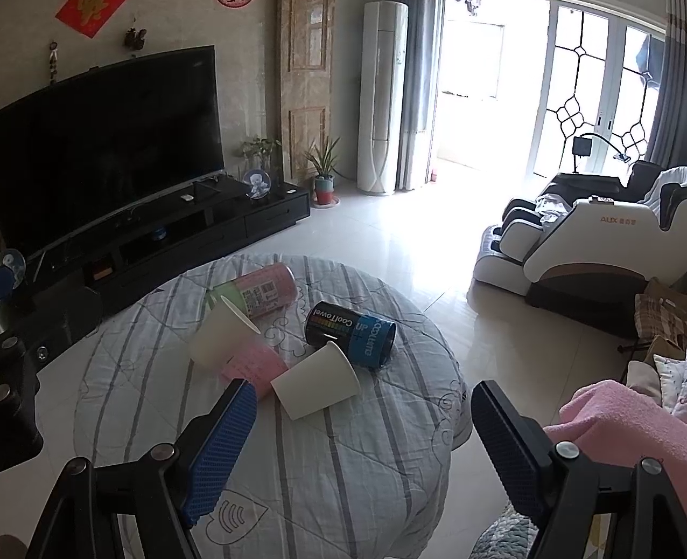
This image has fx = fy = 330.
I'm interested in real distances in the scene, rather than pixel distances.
the point at (x=460, y=236) ↔ the point at (x=231, y=133) distance: 1.78 m
farther object (the point at (x=482, y=241) | the point at (x=460, y=236)): the point at (x=460, y=236)
estimated depth of the point at (x=303, y=447): 0.34 m
the point at (x=259, y=227) distance from lens: 2.11 m
camera-to-point at (x=231, y=133) distance: 2.07 m
Euclidean distance the point at (x=482, y=241) to the point at (x=259, y=227): 1.42 m
